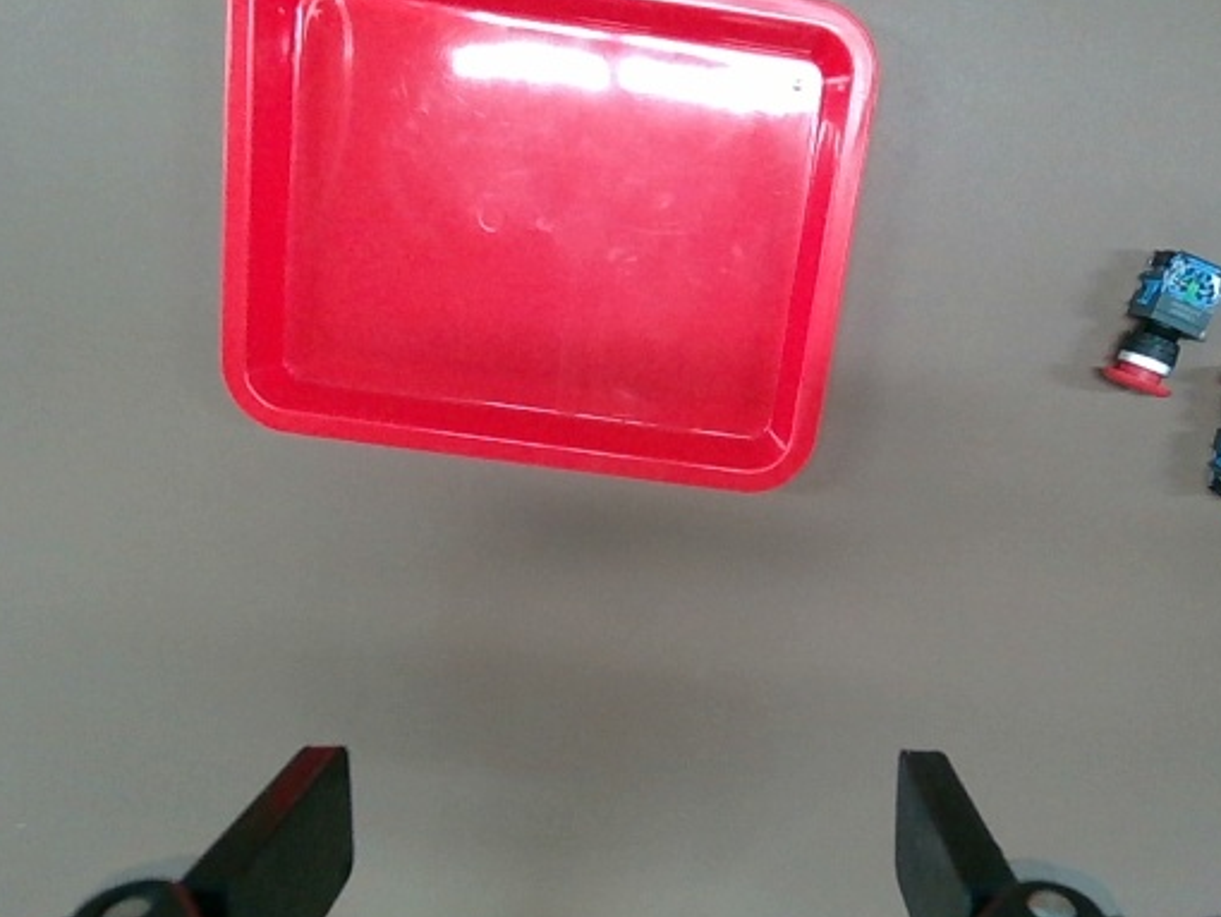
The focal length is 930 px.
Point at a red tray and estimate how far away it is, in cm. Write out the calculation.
Location: (542, 195)
Edge pixels: (227, 167), (846, 257)
Span in the image = √((846 - 227)² + (257 - 167)²) = 626 px
Real span ≈ 33.0 cm
Depth = focal length · real span / span in the image = 930 · 33.0 / 626 = 49.0 cm
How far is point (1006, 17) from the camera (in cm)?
49.5
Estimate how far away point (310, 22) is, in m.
0.49
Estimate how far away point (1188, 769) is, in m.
0.60
